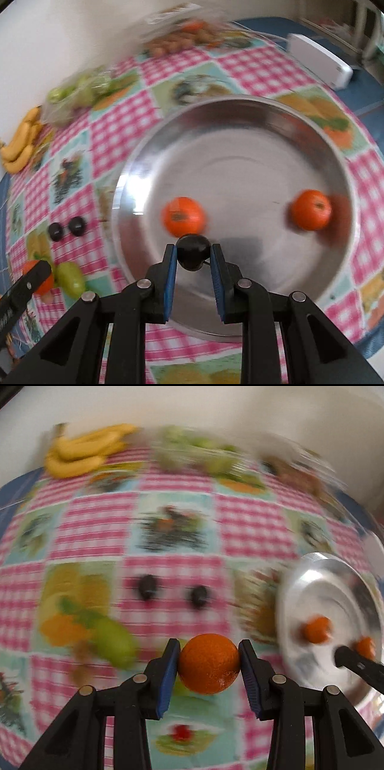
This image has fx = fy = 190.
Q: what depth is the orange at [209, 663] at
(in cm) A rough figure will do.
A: 9 cm
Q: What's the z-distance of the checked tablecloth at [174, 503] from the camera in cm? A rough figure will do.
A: 26 cm
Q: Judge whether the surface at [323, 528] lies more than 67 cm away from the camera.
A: no
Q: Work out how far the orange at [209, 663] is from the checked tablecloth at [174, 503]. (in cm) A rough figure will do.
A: 23 cm
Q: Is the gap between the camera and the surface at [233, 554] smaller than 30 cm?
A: yes
